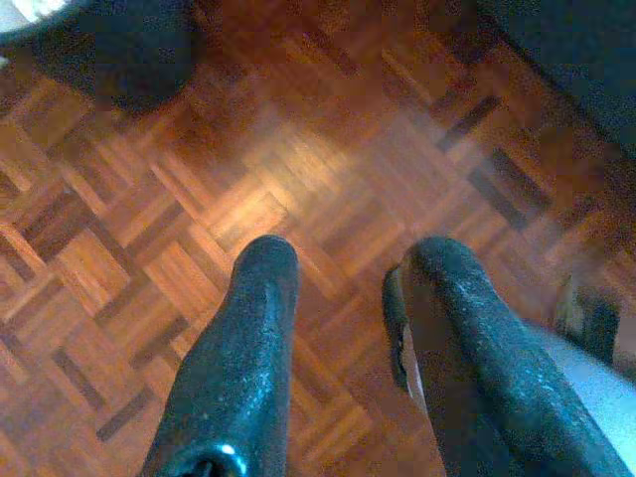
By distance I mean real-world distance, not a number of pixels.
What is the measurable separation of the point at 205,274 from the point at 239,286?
61.2 centimetres

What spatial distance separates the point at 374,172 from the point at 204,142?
0.288 m

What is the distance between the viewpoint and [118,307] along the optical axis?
666mm

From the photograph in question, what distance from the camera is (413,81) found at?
2.143 ft

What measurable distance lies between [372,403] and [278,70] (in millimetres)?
568

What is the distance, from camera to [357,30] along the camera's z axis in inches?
26.02

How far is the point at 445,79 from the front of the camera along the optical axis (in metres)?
0.650

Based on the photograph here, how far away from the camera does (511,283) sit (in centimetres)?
63.7

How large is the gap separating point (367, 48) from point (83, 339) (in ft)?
2.223

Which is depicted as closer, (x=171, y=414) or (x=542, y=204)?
(x=171, y=414)

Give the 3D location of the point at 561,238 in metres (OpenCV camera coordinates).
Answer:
(0.388, -0.003, 0.634)

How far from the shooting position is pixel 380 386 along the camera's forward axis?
2.095ft

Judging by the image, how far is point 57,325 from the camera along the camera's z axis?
67.2 cm

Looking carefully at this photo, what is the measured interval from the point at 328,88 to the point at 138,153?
13.29 inches

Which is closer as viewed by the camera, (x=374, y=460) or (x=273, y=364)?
(x=273, y=364)

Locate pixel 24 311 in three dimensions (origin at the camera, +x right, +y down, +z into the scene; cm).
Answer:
(-50.2, 12.2, 67.7)

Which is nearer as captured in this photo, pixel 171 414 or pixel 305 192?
pixel 171 414

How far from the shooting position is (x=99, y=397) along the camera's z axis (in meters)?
0.664

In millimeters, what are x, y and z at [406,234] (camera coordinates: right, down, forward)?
(141, -9, 646)

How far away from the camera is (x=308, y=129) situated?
660 mm

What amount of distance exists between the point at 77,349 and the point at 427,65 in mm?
750
